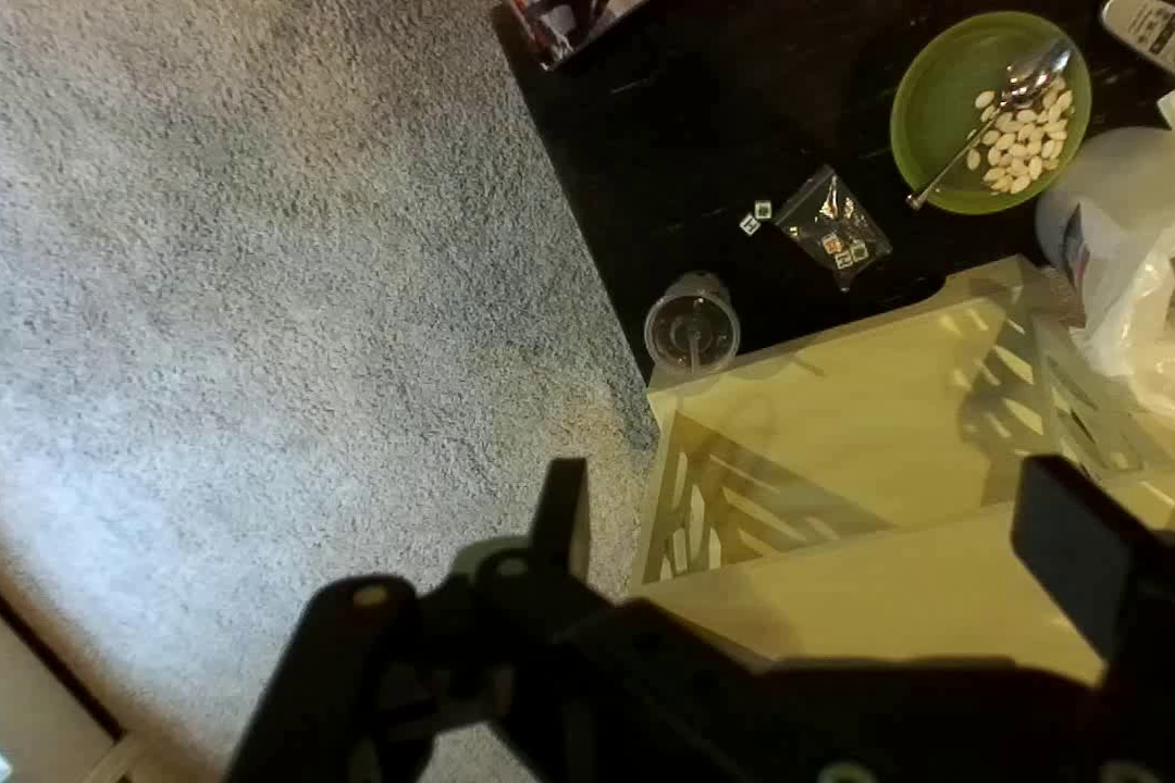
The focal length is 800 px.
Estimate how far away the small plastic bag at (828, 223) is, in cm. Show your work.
True span ≈ 11.4 cm
Edge pixels: (798, 189), (866, 267)
Span in pixels = √((866 − 798)² + (267 − 189)²) = 103 px
Distance from the camera = focal length × true span / span in pixels = 800 × 11.4 / 103 = 88.5 cm
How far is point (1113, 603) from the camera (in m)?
0.129
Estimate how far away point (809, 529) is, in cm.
93.8
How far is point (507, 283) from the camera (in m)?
1.358
